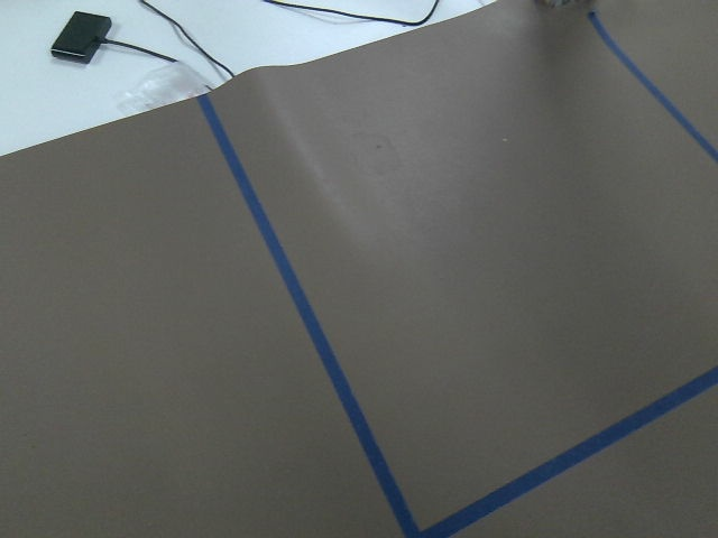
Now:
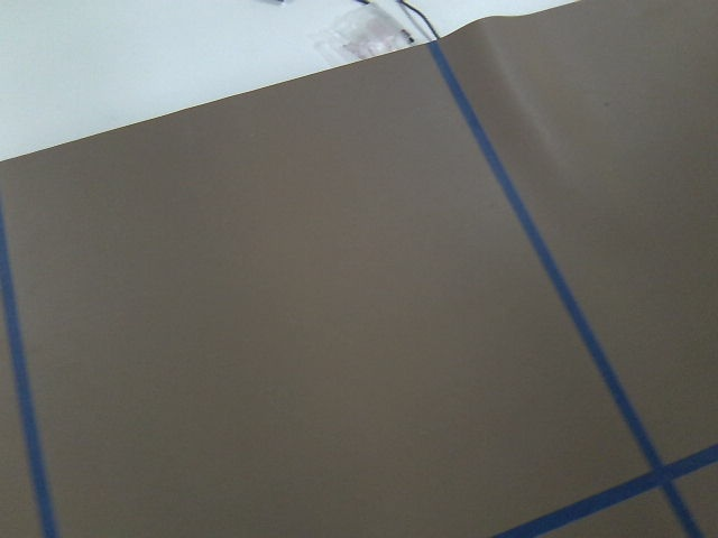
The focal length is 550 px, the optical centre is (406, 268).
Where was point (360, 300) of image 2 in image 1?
[99, 371]
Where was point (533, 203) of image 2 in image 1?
[296, 251]
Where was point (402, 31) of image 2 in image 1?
[205, 86]
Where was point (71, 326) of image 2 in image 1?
out of view
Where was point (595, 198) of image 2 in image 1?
[361, 241]
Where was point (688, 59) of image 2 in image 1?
[463, 98]
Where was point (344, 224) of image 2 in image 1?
[90, 289]
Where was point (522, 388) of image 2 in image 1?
[270, 451]
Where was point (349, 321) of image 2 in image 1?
[84, 394]
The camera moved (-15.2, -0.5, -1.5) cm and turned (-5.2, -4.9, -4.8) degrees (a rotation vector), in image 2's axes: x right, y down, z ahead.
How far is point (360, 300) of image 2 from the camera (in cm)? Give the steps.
Same point in image 1: (99, 371)
Lens distortion: small
Without the rotation = (99, 371) rotated by (5.2, 4.9, 4.8) degrees = (156, 294)
Parallax in x = 156 − 360 = -204 px
Pixels from centre = 156 − 406 = -250 px
Depth = (focal length × move right − pixels from centre × move ahead) ÷ parallax = (550 × (-15.2) − (-250) × (-1.5)) ÷ (-204) = (-8360 − 375) ÷ (-204) = -8735 ÷ (-204) = 42.8 cm
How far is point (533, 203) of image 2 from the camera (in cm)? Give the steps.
Same point in image 1: (296, 251)
Lens distortion: small
Without the rotation = (296, 251) rotated by (5.2, 4.9, 4.8) degrees = (347, 194)
Parallax in x = 347 − 533 = -186 px
Pixels from centre = 347 − 406 = -59 px
Depth = (focal length × move right − pixels from centre × move ahead) ÷ parallax = (550 × (-15.2) − (-59) × (-1.5)) ÷ (-186) = (-8360 − 88.5) ÷ (-186) = -8448.5 ÷ (-186) = 45.4 cm
